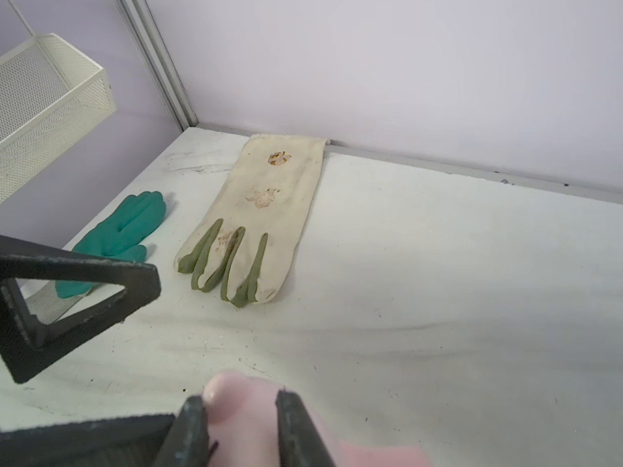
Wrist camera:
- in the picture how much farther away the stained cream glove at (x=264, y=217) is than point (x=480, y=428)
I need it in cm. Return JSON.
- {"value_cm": 14}
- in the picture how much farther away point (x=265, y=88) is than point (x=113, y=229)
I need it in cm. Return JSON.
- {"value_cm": 7}
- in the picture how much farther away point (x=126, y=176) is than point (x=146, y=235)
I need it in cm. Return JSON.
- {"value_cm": 12}
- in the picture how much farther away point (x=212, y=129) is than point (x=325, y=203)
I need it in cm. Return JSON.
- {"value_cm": 19}
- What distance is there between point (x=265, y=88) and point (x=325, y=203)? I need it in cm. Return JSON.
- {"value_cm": 21}
